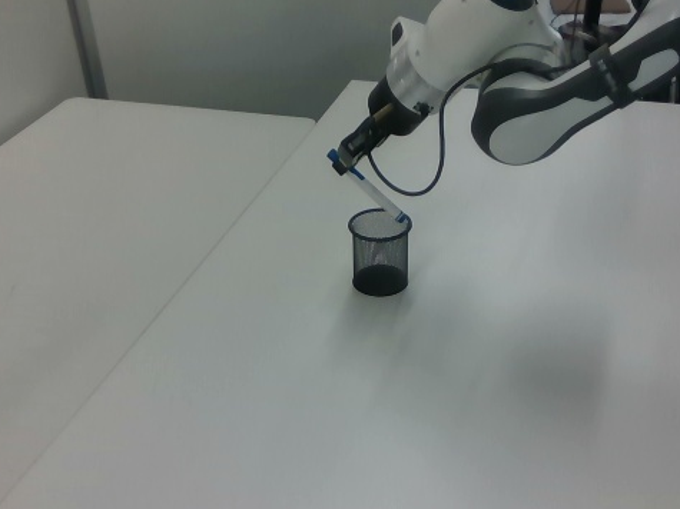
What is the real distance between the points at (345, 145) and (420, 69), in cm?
14.9
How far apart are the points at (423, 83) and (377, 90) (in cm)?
8.5
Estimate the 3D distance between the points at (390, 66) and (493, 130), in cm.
17.6
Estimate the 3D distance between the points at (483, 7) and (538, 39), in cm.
8.7
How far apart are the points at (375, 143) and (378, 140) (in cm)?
0.7
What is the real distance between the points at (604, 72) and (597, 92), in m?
0.023
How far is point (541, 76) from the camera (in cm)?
95.9
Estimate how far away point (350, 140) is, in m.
1.121
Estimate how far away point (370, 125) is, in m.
1.111
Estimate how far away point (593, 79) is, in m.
0.897
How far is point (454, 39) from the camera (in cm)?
96.6
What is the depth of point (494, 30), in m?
0.946
